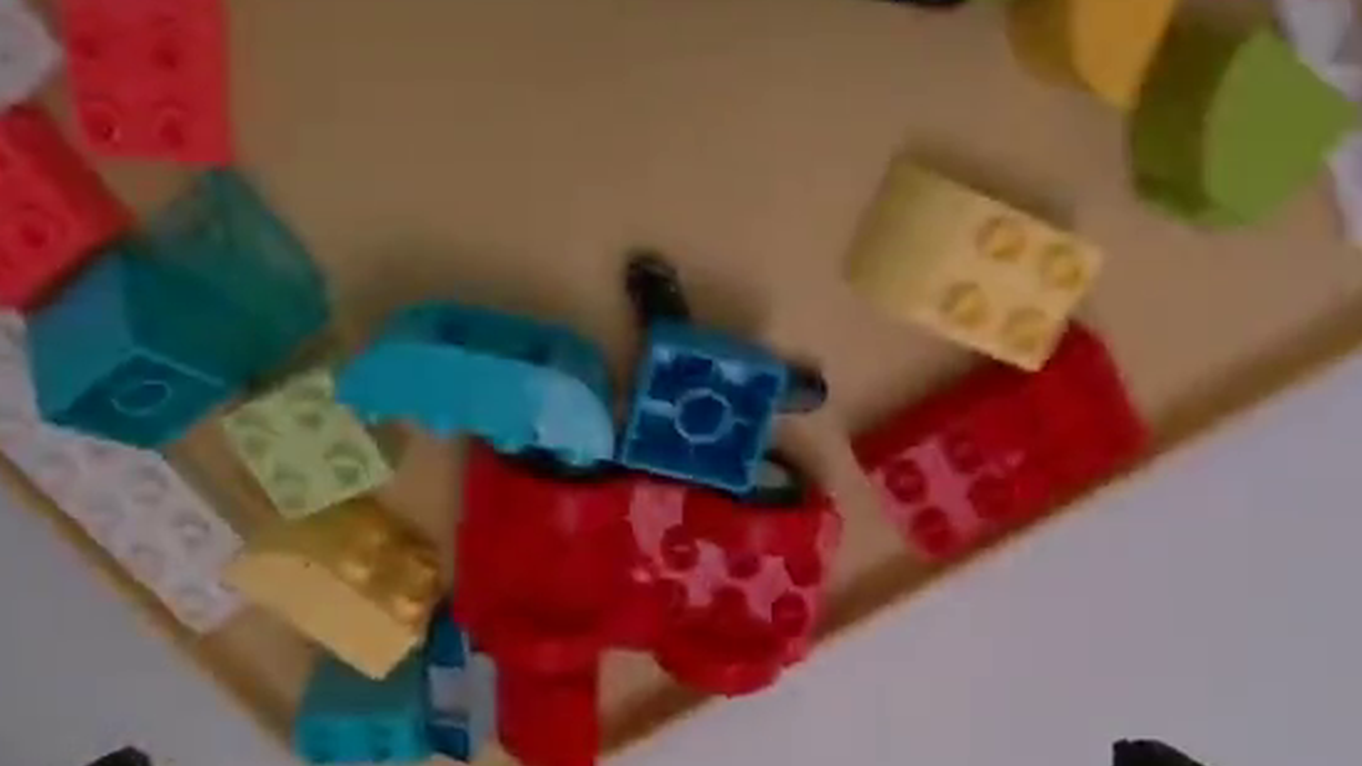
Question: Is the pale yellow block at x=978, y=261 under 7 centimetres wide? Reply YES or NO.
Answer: YES.

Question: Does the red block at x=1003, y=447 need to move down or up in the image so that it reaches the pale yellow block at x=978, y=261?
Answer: up

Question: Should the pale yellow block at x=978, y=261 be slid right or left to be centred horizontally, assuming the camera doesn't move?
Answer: left

